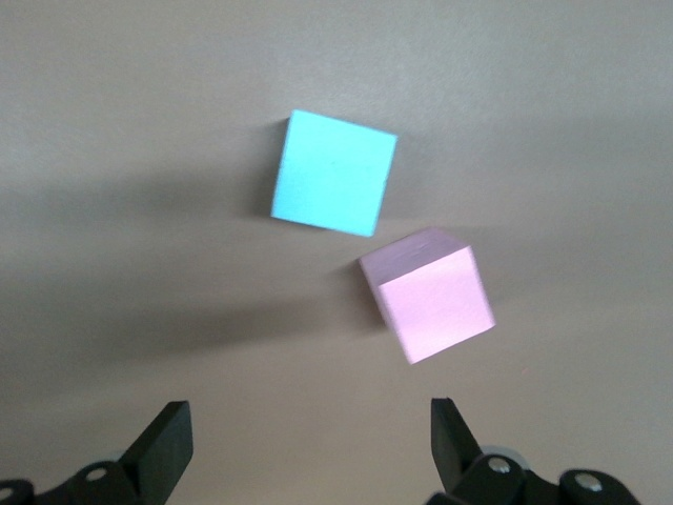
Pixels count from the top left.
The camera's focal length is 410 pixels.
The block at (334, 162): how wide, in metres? 0.06 m
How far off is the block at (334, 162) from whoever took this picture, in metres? 0.22 m
